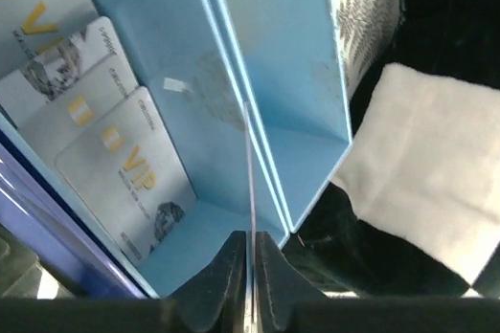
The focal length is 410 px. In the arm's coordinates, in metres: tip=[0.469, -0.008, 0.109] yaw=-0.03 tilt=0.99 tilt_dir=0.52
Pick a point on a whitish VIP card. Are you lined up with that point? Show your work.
Whitish VIP card: at (119, 166)
Going straight down, the gripper lands at: (117, 178)
Error right in the picture ≈ 0.002 m
Error up in the picture ≈ 0.006 m
Picture right, in the arm's axes = (cos(yaw), sin(yaw)) = (cos(-0.03), sin(-0.03)) = (1.000, -0.030)
Picture up, in the arm's axes = (-sin(yaw), cos(yaw)) = (0.030, 1.000)
Move = error right × picture right + error up × picture up = 0.002 × (1.000, -0.030) + 0.006 × (0.030, 1.000) = (0.002, 0.006) m
New position = tip + move = (0.469, -0.008) + (0.002, 0.006) = (0.471, -0.002) m
Length of the move = √(0.002² + 0.006²) = 0.006 m
Lined up (within 0.02 m)? 0.006 < 0.02, so yes
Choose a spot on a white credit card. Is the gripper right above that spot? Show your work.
White credit card: at (0, 12)
Going straight down, the gripper lands at: (117, 178)
Error right in the picture ≈ -0.033 m
Error up in the picture ≈ 0.073 m
Picture right, in the arm's axes = (cos(yaw), sin(yaw)) = (cos(-0.03), sin(-0.03)) = (1.000, -0.030)
Picture up, in the arm's axes = (-sin(yaw), cos(yaw)) = (0.030, 1.000)
Move = error right × picture right + error up × picture up = -0.033 × (1.000, -0.030) + 0.073 × (0.030, 1.000) = (-0.031, 0.074) m
New position = tip + move = (0.469, -0.008) + (-0.031, 0.074) = (0.438, 0.066) m
Length of the move = √((-0.031)² + 0.074²) = 0.080 m
Lined up (within 0.02 m)? 0.080 ≥ 0.02, so no
